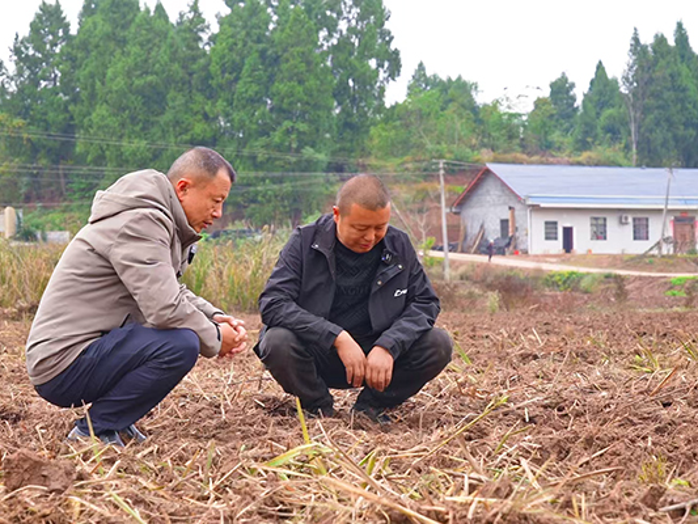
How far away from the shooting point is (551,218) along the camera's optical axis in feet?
121

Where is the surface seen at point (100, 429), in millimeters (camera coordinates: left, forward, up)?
(894, 3261, -600)

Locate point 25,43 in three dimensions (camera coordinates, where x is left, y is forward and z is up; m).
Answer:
(16.65, 46.64, 11.23)

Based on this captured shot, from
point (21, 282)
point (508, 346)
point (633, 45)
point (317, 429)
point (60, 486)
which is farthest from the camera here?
point (633, 45)

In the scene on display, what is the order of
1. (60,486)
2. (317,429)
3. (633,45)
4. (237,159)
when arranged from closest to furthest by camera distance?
(60,486) → (317,429) → (237,159) → (633,45)

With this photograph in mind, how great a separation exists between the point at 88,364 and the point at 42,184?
45.9 m

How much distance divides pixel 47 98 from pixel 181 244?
45458 millimetres

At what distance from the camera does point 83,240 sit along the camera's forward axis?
3.27 metres

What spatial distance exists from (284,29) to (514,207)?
15462 millimetres

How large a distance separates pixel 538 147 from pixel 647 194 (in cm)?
2047

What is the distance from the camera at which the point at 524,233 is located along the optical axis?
37.5 m

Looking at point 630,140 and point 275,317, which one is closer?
point 275,317

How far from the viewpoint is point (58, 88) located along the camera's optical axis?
151ft

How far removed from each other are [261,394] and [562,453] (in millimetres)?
1675

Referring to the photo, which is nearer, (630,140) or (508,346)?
(508,346)

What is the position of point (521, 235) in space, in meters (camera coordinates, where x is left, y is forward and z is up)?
(-7.13, 37.72, 1.11)

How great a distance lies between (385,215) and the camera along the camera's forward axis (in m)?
3.61

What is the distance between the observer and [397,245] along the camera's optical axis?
3.92 meters

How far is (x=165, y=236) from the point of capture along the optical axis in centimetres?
322

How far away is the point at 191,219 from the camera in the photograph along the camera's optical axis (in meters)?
3.42

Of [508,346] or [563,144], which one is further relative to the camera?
[563,144]

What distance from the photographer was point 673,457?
2.93 metres

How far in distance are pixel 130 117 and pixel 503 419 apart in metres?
41.6
